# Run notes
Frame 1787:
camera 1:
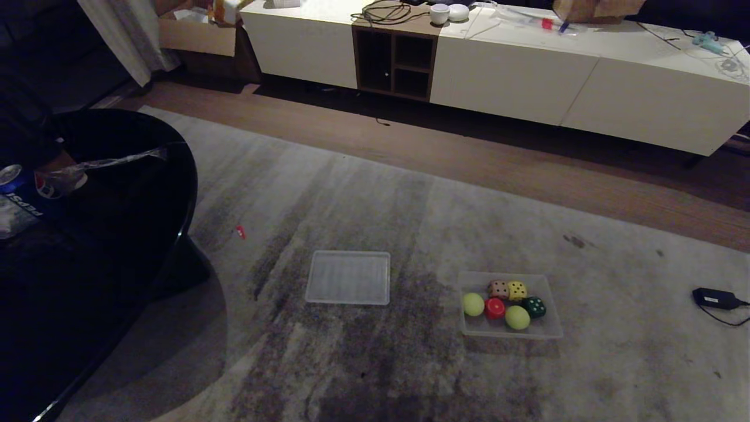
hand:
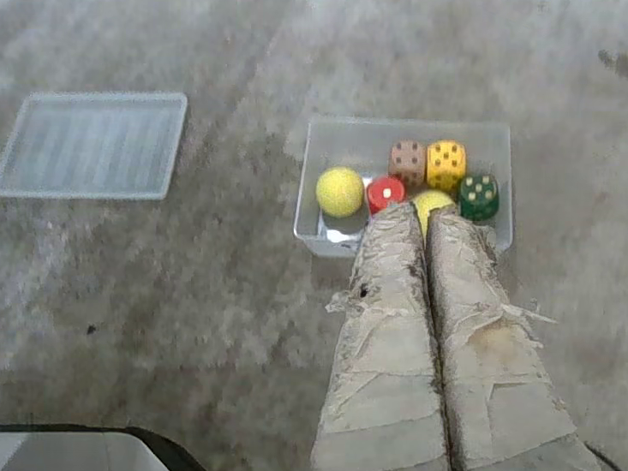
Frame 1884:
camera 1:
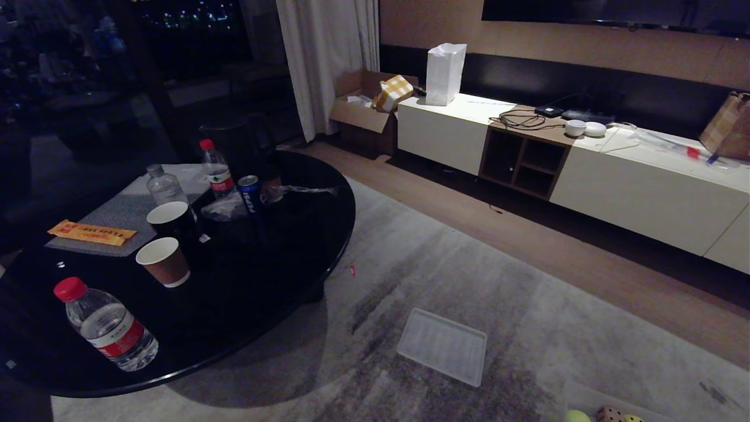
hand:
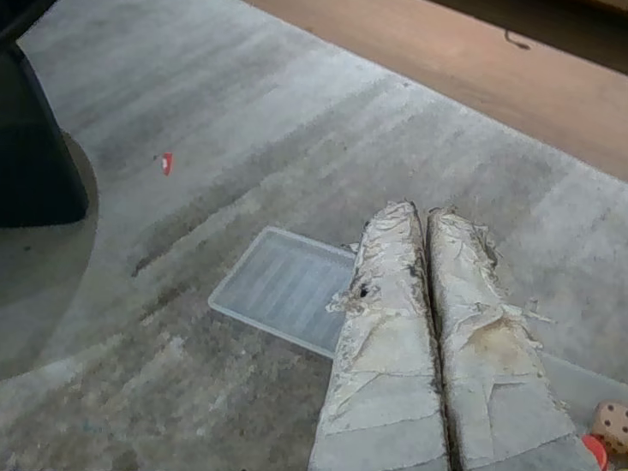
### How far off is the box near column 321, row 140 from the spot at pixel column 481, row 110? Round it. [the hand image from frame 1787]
About 24 cm, straight-line.

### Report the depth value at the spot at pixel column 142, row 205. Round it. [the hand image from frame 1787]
Somewhere near 83 cm.

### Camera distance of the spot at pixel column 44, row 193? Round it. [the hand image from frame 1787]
About 86 cm from the camera.

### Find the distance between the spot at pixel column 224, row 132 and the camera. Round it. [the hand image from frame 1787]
It's 87 cm away.

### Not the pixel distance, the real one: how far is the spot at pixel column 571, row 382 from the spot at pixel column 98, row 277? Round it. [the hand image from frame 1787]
Looks like 64 cm.

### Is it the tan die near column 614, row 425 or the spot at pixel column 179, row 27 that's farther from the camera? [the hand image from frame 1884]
The spot at pixel column 179, row 27, by depth.

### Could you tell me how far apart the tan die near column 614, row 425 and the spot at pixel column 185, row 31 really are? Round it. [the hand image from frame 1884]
138 cm

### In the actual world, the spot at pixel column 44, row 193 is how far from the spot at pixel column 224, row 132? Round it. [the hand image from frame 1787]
It comes to 28 cm.

